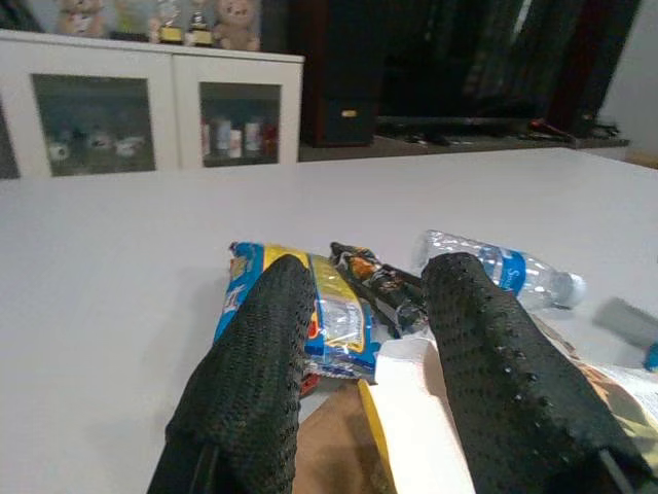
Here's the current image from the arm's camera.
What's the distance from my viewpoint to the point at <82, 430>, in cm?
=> 21.0 centimetres.
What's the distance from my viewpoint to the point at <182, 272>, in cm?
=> 36.2 centimetres.
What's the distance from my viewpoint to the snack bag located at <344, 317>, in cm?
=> 27.7 centimetres.
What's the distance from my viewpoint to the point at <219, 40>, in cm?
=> 123.3 centimetres.
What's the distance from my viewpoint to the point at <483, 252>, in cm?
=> 34.8 centimetres.
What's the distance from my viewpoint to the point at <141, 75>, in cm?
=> 94.7 centimetres.
